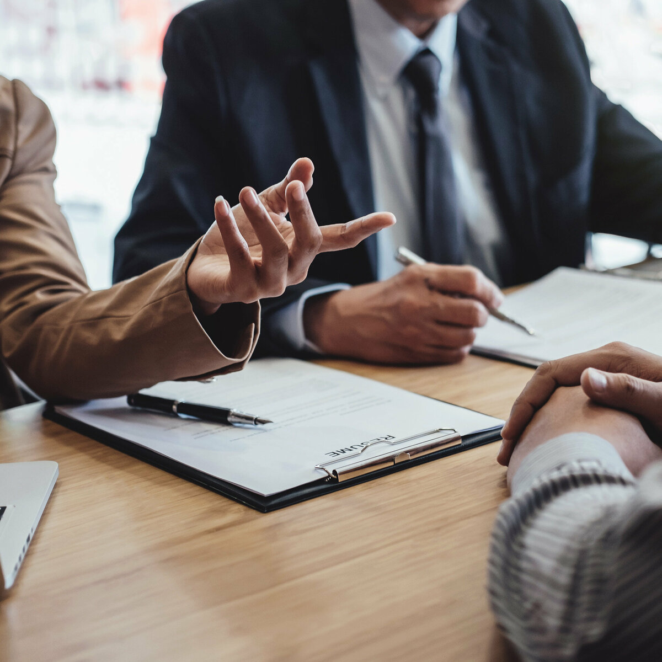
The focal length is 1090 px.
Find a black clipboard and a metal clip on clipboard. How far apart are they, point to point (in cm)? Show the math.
Black clipboard: pixel (278, 497), depth ≈ 81.0 cm
Metal clip on clipboard: pixel (391, 454), depth ≈ 85.2 cm
Gap in the image plane ≈ 9.1 cm
Depth gap = 85.2 − 81.0 = 4.2 cm
Straight-line distance = √(gap in the image plane² + depth gap²) = √(9.1² + 4.2²) = 10.0 cm
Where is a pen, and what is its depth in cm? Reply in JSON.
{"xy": [194, 410], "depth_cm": 96.0}
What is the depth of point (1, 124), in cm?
117.3
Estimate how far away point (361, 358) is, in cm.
119.0
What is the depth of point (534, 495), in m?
0.659
